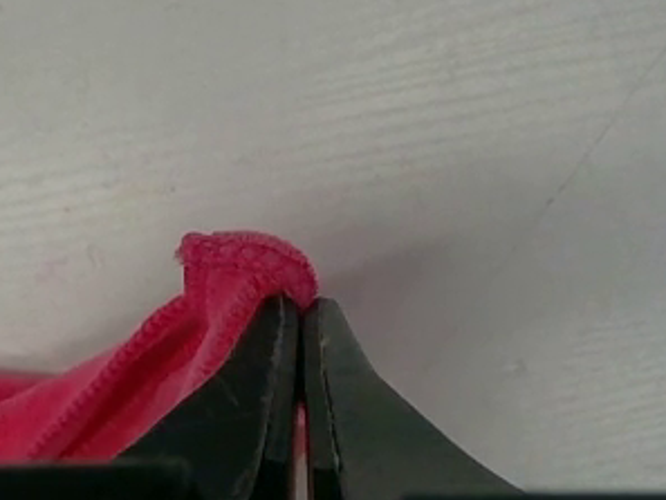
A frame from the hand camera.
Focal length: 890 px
Query: How far back from the lens is point <52, 36>? No need to be exact.
Result: The distance from the camera to point <52, 36> comes out to 27 cm.
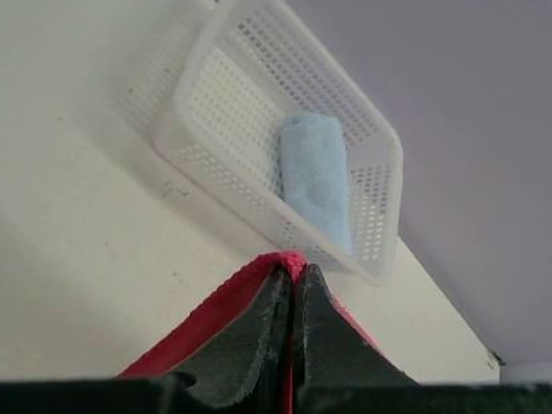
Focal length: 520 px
Query: How far back from the lens is point <207, 33>? No need to be exact.
Result: The distance from the camera to point <207, 33> comes out to 51 cm.
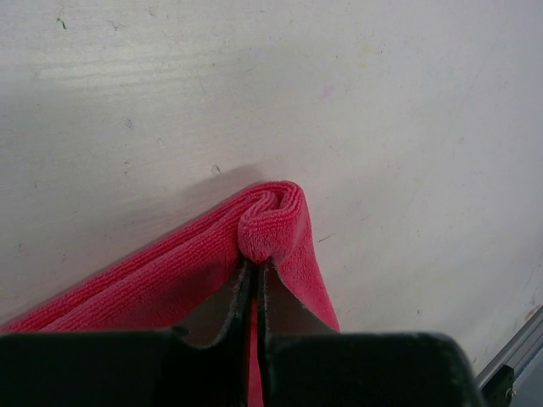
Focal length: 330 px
Query: How far back from the lens is point <76, 103>? No need to be exact.
Result: The distance from the camera to point <76, 103> comes out to 12 cm.
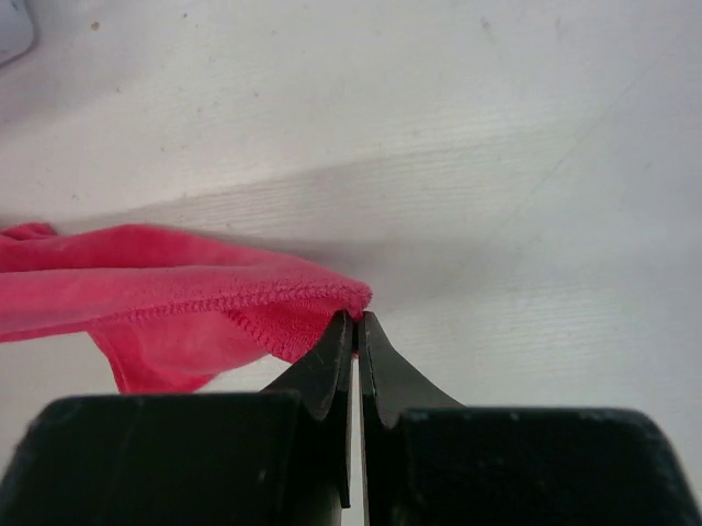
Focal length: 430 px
Query: How far back from the lens is point <325, 167>? No need to be exact.
Result: The distance from the camera to point <325, 167> comes out to 29 cm.
